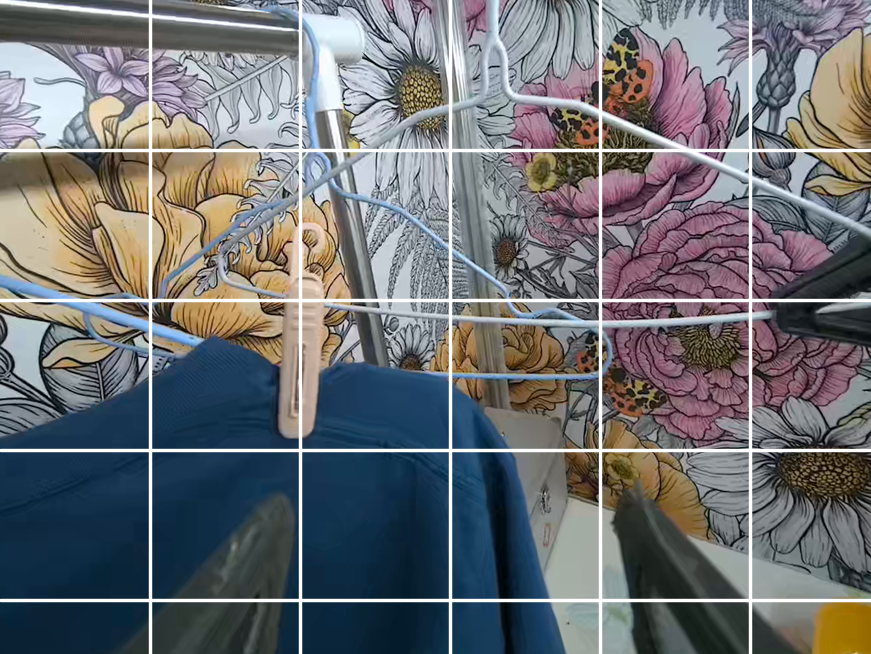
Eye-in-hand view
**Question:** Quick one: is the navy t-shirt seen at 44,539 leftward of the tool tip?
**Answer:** yes

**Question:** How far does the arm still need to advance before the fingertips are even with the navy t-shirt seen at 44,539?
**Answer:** roughly 40mm

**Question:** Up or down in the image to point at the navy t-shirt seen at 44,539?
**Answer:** down

